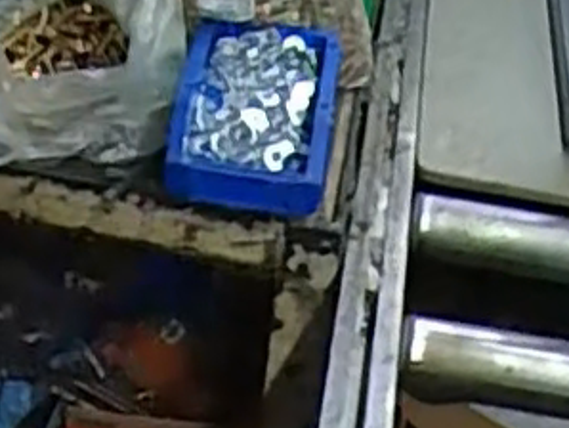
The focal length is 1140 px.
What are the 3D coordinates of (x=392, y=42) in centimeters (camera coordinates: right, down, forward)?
(9.2, -14.5, 97.9)

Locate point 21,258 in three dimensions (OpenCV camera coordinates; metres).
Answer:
(-0.251, 0.043, 1.093)

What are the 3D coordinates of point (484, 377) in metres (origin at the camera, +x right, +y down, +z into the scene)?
(0.125, 0.103, 0.716)

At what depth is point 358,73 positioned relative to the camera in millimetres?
884

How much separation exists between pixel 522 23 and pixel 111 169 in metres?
0.40

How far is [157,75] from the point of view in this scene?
73.4 cm

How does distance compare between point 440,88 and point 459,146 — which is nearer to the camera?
point 459,146

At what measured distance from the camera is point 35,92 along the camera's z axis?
28.57 inches

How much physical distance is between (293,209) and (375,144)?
5.89 inches

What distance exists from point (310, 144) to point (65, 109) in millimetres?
160

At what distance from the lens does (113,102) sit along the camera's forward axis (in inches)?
28.94

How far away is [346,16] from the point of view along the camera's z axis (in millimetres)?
840

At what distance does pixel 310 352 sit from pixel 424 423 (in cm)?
20.1

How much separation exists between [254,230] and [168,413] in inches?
14.98

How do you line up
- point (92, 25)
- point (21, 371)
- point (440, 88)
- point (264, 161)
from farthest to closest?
1. point (21, 371)
2. point (440, 88)
3. point (92, 25)
4. point (264, 161)

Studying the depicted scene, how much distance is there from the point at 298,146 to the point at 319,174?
2.3cm

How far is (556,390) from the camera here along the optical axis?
2.341 ft

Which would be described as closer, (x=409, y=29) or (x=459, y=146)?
(x=459, y=146)

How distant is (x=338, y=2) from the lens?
2.703ft

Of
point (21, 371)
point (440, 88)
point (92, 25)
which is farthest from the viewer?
point (21, 371)

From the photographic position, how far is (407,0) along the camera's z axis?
1.06 metres

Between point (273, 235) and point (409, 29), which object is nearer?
point (273, 235)

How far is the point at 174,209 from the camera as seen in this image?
0.74 metres
